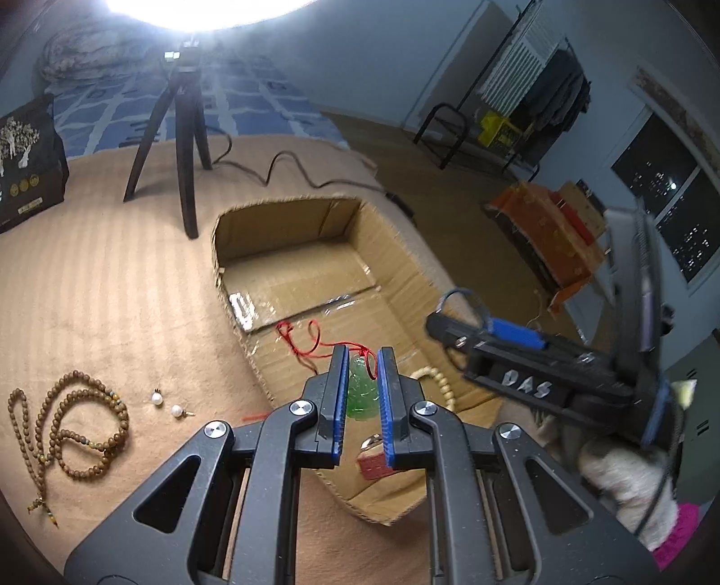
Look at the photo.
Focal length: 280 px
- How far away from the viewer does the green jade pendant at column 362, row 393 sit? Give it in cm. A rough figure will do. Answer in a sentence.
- The green jade pendant at column 362, row 393 is at a depth of 12 centimeters.
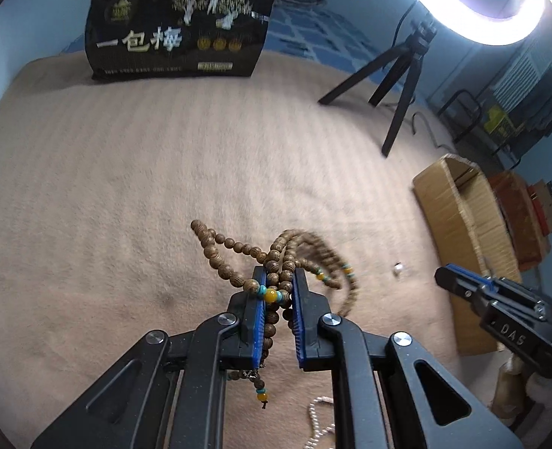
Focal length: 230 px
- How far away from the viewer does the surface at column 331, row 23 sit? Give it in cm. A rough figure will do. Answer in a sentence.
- The surface at column 331, row 23 is at a depth of 68 centimeters.
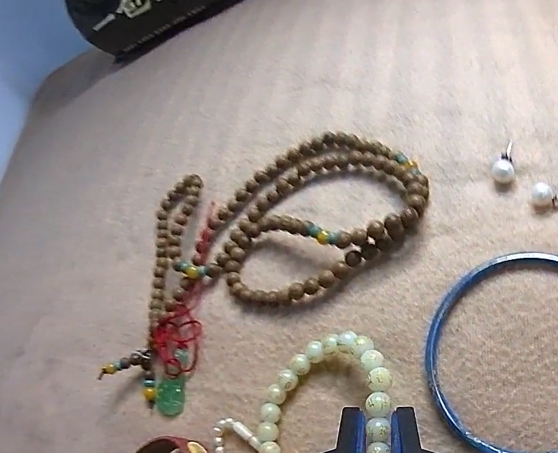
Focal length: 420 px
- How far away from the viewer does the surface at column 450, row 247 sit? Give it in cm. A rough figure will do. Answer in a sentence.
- The surface at column 450, row 247 is at a depth of 14 centimeters.
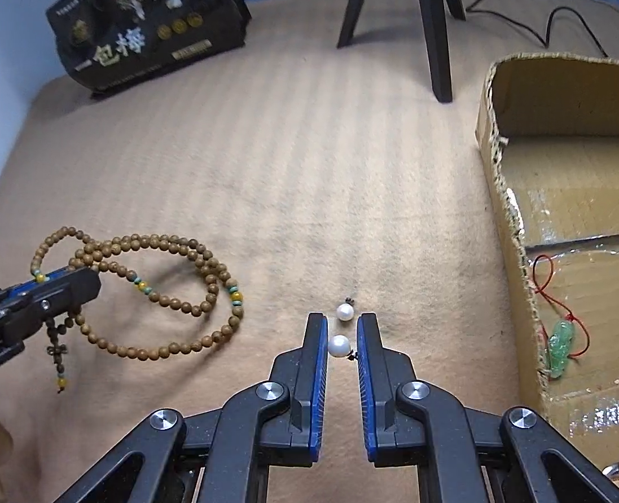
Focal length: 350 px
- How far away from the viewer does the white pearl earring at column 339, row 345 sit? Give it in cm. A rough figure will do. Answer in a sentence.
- The white pearl earring at column 339, row 345 is at a depth of 11 centimeters.
